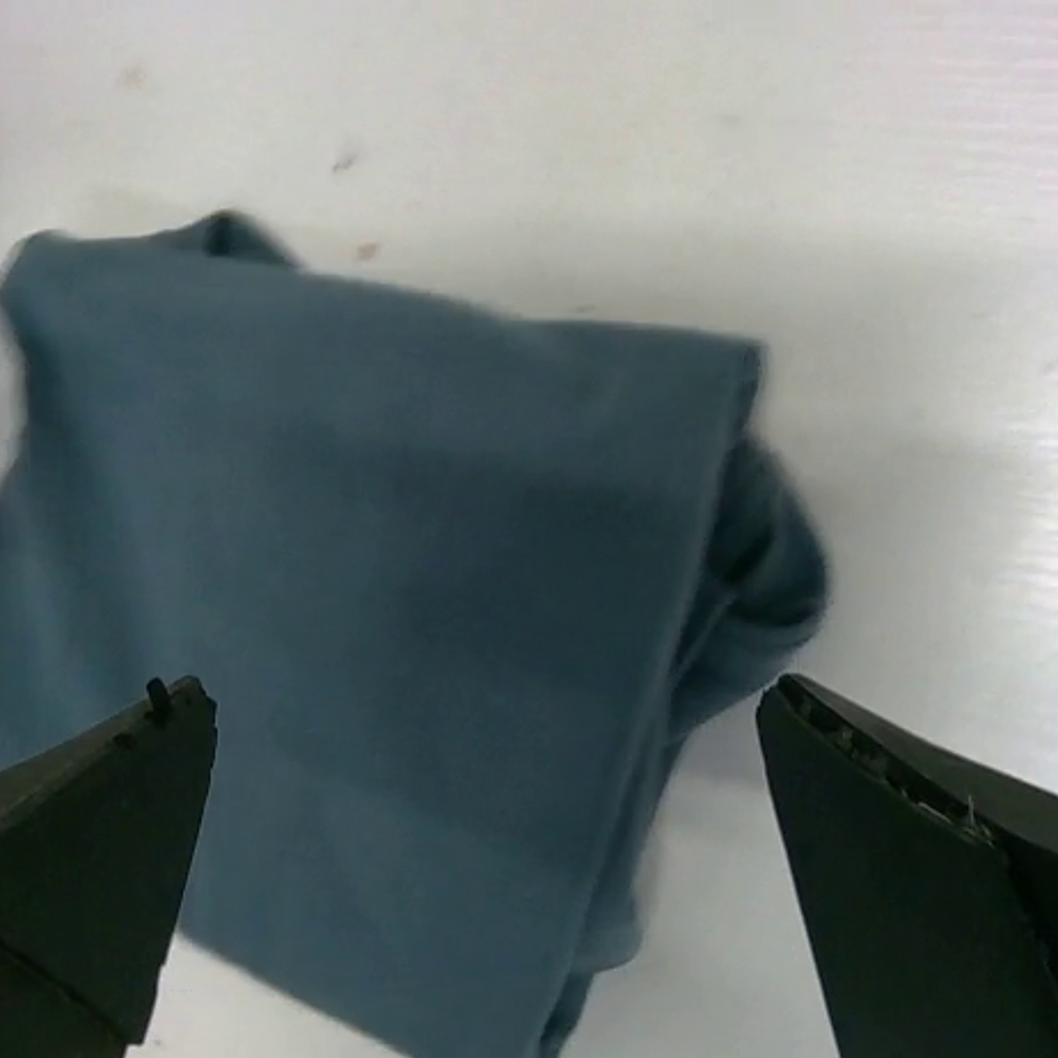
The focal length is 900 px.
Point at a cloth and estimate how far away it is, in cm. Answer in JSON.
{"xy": [463, 555], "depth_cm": 22.8}
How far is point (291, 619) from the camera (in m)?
0.251
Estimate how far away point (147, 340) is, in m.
0.255
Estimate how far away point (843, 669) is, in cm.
22.4
